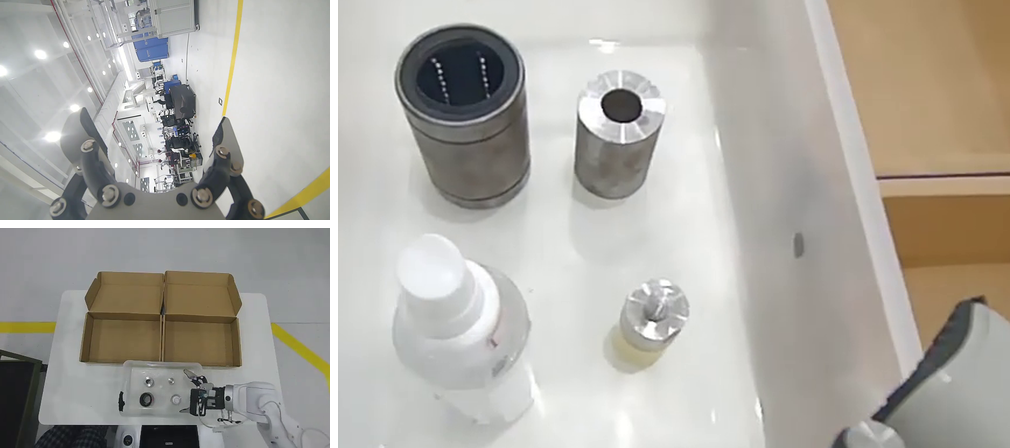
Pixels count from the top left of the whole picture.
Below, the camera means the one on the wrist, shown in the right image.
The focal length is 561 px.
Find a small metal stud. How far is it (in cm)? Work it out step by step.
Position in the image: (650, 320)
Edge pixels: (627, 299), (679, 333)
Apparent size = √((679 - 627)² + (333 - 299)²) = 62 px
Physical size ≈ 2.4 cm
Distance = focal length × physical size / apparent size = 561 × 2.4 / 62 = 21.7 cm
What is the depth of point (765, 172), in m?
0.249
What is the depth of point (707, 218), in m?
0.284
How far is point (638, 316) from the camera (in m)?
0.219
